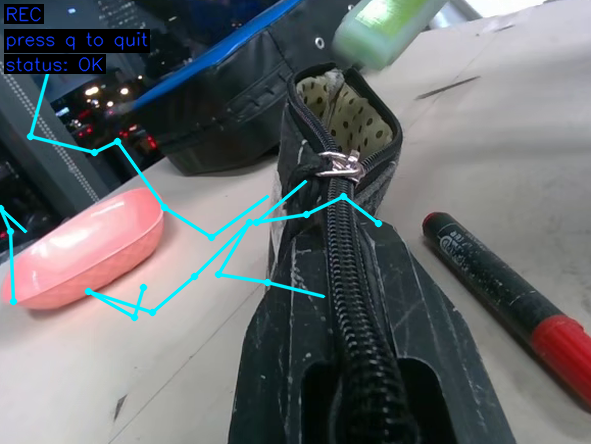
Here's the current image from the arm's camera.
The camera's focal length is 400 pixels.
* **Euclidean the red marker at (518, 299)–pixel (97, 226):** 39.0 centimeters
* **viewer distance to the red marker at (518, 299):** 15.9 centimeters
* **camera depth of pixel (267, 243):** 30.5 centimeters
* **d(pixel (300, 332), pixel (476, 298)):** 15.2 centimeters
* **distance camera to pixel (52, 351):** 29.8 centimeters
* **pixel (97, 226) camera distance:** 41.5 centimeters
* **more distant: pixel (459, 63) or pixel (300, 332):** Pixel (459, 63)
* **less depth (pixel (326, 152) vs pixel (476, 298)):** Pixel (326, 152)
